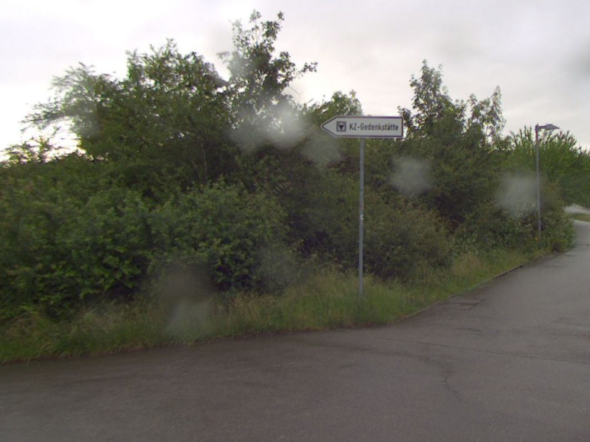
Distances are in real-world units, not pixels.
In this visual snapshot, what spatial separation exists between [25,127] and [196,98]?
837cm

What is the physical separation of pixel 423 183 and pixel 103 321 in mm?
10639

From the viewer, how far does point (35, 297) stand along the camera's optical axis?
32.1 feet

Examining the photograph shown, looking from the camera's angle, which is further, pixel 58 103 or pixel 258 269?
pixel 58 103

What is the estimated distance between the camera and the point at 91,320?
9184 mm

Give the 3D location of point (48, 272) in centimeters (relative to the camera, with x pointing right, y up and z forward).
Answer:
(-378, -76, 949)

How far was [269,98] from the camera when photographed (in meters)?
14.1

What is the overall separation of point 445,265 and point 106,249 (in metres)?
7.28

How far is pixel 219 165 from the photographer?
43.6ft

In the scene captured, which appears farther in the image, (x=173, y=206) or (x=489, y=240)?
(x=489, y=240)

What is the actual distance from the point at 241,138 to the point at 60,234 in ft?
16.3

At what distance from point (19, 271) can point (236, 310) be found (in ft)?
10.8

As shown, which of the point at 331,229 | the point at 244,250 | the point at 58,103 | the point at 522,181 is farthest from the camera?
the point at 522,181

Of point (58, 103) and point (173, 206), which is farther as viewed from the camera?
point (58, 103)

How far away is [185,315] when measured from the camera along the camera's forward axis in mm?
9270

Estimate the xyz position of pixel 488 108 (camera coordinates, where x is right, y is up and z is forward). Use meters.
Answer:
(8.03, 4.50, 23.66)

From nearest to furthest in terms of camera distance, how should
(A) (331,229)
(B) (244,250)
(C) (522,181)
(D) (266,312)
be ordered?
1. (D) (266,312)
2. (B) (244,250)
3. (A) (331,229)
4. (C) (522,181)

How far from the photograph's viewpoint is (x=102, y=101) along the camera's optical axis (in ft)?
54.6

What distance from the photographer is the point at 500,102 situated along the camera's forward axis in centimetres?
2347

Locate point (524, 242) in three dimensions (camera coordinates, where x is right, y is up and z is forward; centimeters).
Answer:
(804, -70, 1997)

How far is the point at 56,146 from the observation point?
63.4ft

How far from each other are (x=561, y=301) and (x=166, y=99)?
32.3 feet

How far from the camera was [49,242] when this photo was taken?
9.96 m
